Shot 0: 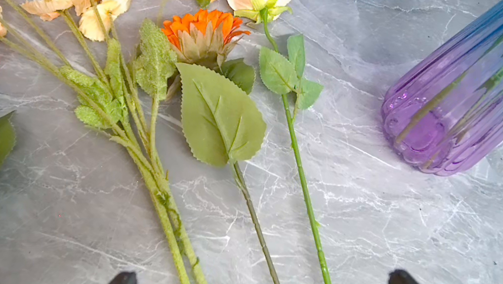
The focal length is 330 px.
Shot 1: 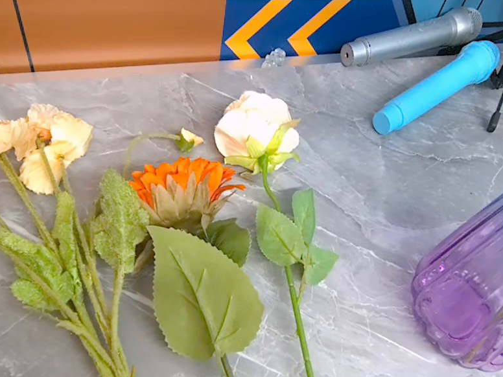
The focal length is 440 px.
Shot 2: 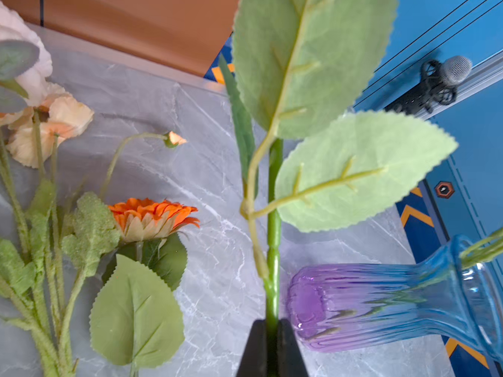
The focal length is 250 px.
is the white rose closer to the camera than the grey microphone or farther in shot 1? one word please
closer
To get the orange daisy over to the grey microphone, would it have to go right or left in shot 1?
right
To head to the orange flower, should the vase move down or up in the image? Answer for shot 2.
up
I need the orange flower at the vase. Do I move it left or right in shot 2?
right
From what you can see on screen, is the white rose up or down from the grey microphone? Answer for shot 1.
down
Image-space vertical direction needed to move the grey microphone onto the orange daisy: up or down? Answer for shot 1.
down
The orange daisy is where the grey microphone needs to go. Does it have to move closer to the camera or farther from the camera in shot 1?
closer
